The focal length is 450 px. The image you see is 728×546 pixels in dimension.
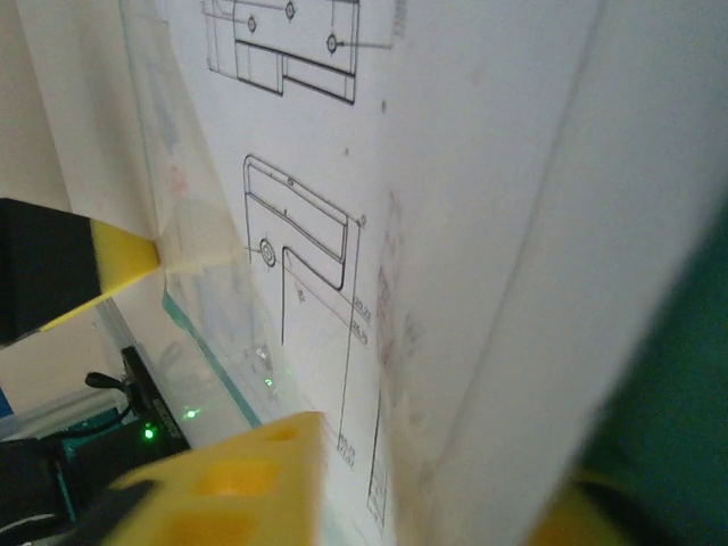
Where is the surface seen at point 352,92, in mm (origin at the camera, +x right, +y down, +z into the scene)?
(-2, -33, 81)

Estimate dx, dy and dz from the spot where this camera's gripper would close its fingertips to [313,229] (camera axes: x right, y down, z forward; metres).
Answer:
(-0.013, -0.044, 0.011)

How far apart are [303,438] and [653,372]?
60mm

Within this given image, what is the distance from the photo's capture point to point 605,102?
0.049 meters

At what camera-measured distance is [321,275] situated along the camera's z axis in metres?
0.108

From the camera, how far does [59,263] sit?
0.194m

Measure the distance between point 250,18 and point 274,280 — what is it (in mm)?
66

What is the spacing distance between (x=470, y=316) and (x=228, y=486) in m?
0.048

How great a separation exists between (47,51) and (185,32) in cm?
27.2

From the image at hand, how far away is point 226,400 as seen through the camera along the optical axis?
208mm

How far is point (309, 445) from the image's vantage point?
8.6 cm

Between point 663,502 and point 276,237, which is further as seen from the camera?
point 276,237

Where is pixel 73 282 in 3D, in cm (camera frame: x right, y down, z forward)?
(-12.8, 0.4, 19.6)

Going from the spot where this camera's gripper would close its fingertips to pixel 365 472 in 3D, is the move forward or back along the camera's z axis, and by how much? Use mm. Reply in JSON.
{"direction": "forward", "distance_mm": 26}

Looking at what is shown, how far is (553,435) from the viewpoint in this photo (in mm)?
68

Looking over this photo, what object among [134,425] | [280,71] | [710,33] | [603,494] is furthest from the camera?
[134,425]

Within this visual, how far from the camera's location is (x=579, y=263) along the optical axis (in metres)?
0.057

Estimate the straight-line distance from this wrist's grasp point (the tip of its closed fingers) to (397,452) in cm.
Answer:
1.5

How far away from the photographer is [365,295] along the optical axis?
0.096 meters

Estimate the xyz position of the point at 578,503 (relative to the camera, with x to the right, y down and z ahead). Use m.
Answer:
(0.029, 0.031, 0.060)

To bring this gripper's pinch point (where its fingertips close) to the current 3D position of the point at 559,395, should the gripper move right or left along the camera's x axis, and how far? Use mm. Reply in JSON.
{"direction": "right", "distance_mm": 27}

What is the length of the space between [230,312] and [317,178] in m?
0.088

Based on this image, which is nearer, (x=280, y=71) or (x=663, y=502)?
(x=663, y=502)

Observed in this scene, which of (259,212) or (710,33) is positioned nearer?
(710,33)

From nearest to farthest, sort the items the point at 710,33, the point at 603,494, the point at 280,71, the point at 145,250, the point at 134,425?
1. the point at 710,33
2. the point at 603,494
3. the point at 280,71
4. the point at 145,250
5. the point at 134,425

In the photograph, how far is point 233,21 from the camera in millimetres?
106

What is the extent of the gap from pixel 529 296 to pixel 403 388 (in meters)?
0.040
